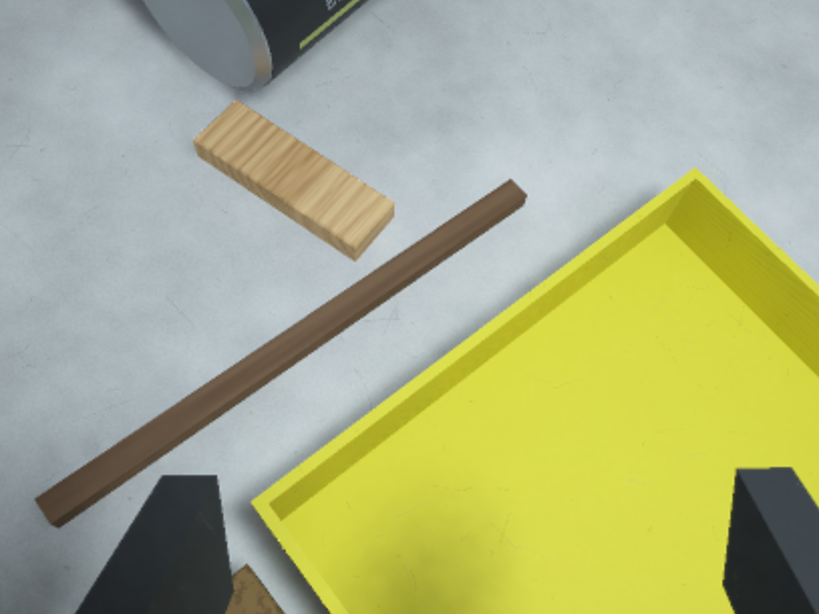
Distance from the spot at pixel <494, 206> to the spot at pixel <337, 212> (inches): 2.5 inches
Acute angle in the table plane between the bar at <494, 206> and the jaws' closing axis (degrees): 40°
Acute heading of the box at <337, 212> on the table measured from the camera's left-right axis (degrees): 36°
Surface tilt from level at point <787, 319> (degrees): 90°
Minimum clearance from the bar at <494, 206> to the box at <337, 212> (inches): 0.4 inches
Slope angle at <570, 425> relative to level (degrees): 0°
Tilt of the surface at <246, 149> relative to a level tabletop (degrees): 0°
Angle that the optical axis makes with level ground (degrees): 66°
